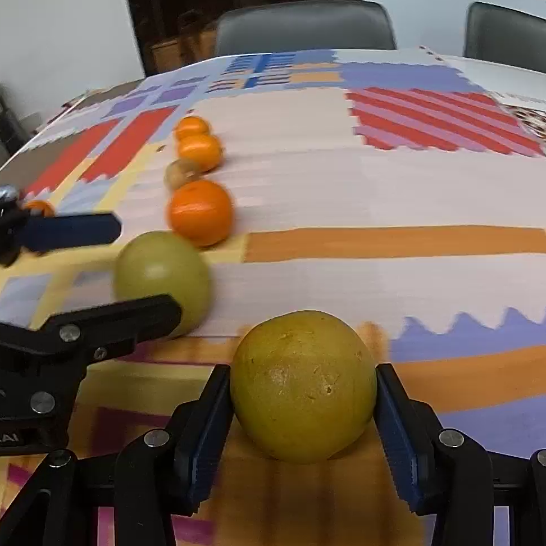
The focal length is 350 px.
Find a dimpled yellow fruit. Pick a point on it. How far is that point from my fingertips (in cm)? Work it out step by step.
Where the fingertips would meet: pixel (306, 375), depth ≈ 12.9 cm
Dimpled yellow fruit: pixel (302, 380), depth ≈ 9.5 cm
Forward = object depth − fingertip depth = 9.5 − 12.9 = -3.4 cm
Right of the fingertips ≈ -0.1 cm
Down from the fingertips ≈ -0.8 cm
Total distance = √(forward² + right² + down²) = √((-3.4)² + (-0.1)² + (-0.8)²) = 3.5 cm
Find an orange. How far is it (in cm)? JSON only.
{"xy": [199, 210], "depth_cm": 17.8}
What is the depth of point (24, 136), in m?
1.38
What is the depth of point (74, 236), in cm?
14.5
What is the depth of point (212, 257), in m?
0.19
